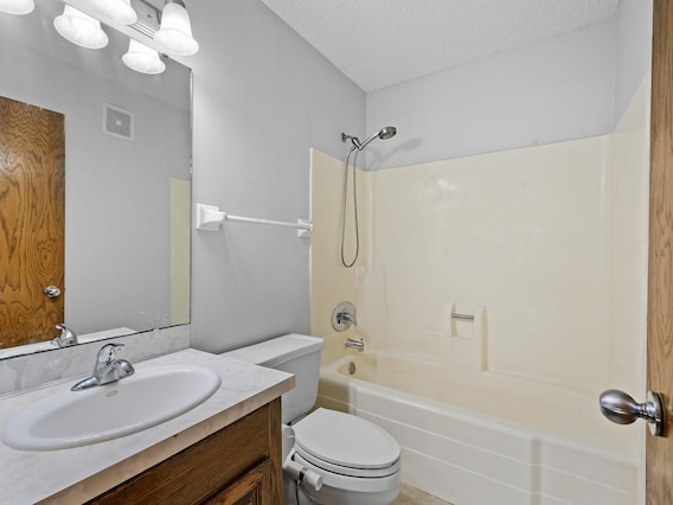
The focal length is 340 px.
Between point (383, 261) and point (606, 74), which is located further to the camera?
point (383, 261)

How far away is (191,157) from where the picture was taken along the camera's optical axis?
4.47 feet

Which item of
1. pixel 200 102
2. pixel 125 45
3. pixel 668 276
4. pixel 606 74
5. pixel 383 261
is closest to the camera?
pixel 668 276

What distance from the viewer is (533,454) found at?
1.45 m

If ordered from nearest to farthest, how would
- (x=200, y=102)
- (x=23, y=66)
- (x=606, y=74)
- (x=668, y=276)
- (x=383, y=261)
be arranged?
1. (x=668, y=276)
2. (x=23, y=66)
3. (x=200, y=102)
4. (x=606, y=74)
5. (x=383, y=261)

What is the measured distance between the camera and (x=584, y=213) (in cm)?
194

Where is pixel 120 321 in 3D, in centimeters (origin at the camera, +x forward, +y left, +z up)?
(115, 74, -24)

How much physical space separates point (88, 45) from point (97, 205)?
1.67ft

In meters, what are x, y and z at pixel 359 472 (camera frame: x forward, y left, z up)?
(1.24, -0.08, -0.79)

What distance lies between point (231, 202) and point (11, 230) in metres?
0.77

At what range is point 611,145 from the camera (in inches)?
72.6

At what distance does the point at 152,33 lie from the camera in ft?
4.05

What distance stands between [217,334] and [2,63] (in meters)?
1.11

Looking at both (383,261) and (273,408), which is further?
(383,261)

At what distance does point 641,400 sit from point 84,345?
194cm

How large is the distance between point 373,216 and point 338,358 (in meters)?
1.06

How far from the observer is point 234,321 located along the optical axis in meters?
1.55

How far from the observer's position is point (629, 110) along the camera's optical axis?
1.51 metres

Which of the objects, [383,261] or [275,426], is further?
[383,261]

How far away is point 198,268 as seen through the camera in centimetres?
140

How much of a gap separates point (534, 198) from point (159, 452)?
2.18m

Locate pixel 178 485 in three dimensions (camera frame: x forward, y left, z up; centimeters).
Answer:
(70, 33, -48)

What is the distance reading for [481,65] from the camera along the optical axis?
224cm
